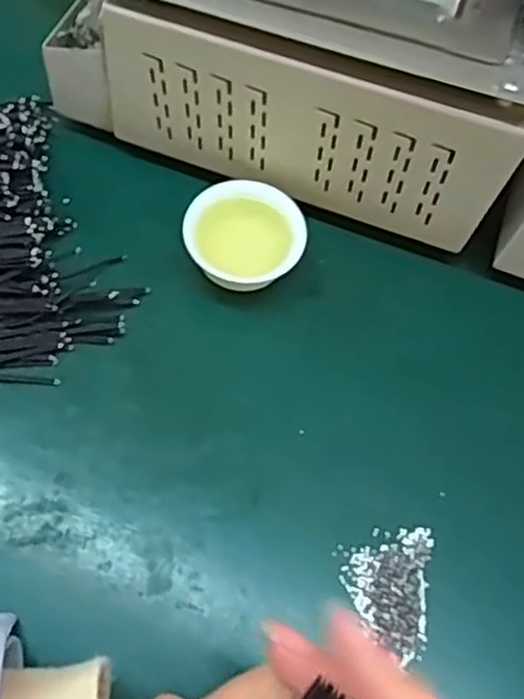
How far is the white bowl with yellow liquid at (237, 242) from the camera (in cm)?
32.8
